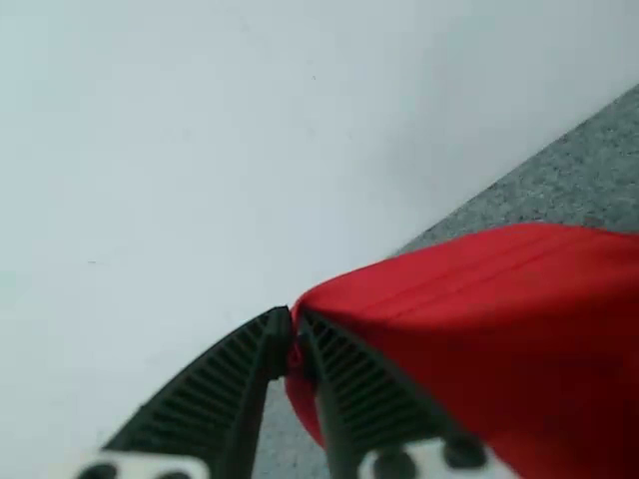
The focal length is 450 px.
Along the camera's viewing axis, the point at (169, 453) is 79 mm out.
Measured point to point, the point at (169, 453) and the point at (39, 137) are 317 mm apart.
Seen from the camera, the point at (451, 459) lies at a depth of 74 mm.
